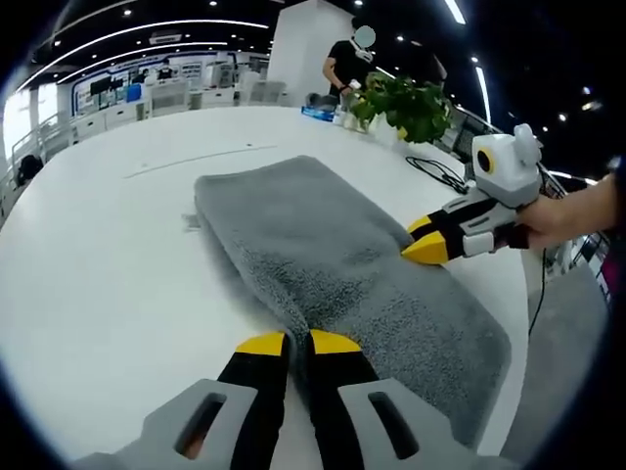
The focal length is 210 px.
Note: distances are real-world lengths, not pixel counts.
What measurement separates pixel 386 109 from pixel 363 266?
609 mm

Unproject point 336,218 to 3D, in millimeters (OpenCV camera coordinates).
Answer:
(30, -19, 204)

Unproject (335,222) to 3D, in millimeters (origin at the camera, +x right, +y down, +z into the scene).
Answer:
(27, -15, 198)

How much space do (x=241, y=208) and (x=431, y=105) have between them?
0.67 m

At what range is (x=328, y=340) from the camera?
93mm

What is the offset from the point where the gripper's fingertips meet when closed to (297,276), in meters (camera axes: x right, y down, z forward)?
(-0.003, -0.025, 0.013)

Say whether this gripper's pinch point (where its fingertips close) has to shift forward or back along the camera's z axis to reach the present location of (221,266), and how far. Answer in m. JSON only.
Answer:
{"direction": "forward", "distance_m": 0.032}

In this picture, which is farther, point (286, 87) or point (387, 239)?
point (286, 87)

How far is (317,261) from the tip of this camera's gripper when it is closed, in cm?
4.5

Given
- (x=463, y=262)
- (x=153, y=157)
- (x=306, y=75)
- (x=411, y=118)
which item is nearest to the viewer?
(x=463, y=262)

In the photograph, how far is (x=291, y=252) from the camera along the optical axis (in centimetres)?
15.3

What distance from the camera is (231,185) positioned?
0.682 ft

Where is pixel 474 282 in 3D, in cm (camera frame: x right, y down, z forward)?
(22.5, 5.9, 20.4)

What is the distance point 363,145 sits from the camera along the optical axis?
1.848 ft

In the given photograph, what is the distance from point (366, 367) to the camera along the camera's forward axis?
70 millimetres

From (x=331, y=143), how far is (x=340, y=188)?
1.019ft

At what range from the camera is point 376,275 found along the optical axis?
0.16 m

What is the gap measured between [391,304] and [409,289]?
0.089ft

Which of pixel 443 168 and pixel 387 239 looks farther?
pixel 443 168

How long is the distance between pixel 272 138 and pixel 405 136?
440 mm

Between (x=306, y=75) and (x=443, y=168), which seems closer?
(x=443, y=168)

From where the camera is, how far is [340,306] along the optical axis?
0.13 m

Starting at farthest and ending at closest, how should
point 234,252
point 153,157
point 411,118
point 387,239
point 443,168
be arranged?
point 443,168
point 411,118
point 153,157
point 387,239
point 234,252

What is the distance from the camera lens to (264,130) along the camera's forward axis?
18.94 inches

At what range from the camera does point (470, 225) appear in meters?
0.16

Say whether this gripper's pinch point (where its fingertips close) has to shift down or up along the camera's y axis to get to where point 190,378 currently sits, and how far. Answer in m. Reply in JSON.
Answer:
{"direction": "down", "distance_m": 0.033}

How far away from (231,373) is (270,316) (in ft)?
0.23
